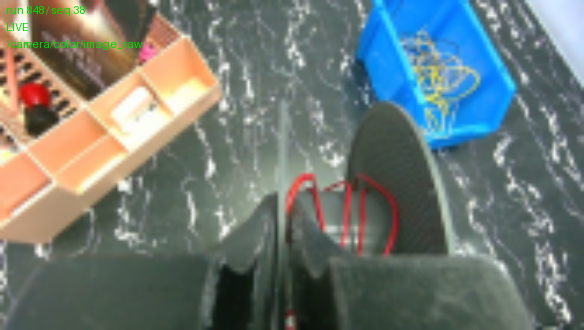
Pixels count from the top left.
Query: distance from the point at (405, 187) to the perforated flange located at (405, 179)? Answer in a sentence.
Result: As the crow flies, the point at (405, 187) to the perforated flange located at (405, 179) is 0.4 centimetres.
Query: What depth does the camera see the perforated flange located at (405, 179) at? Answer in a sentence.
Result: The camera depth at the perforated flange located at (405, 179) is 14.5 centimetres.
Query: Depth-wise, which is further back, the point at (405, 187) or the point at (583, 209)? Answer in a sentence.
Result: Comparing the point at (405, 187) with the point at (583, 209), the object at greater depth is the point at (583, 209).
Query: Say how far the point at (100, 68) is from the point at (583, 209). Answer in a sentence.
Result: A string stretched from the point at (100, 68) to the point at (583, 209) would measure 77.0 centimetres.
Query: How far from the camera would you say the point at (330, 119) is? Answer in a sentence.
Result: From the look of it, the point at (330, 119) is 49.5 centimetres from the camera.
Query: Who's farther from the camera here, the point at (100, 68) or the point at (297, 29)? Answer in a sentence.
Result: Of the point at (100, 68) and the point at (297, 29), the one farther from the camera is the point at (297, 29).
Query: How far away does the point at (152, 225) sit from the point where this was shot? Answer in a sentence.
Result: From the look of it, the point at (152, 225) is 41.1 centimetres from the camera.
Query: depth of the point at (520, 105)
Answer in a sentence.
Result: The range from the camera to the point at (520, 105) is 54.3 centimetres.
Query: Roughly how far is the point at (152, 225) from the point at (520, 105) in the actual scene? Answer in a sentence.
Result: The actual distance between the point at (152, 225) and the point at (520, 105) is close to 66.2 centimetres.
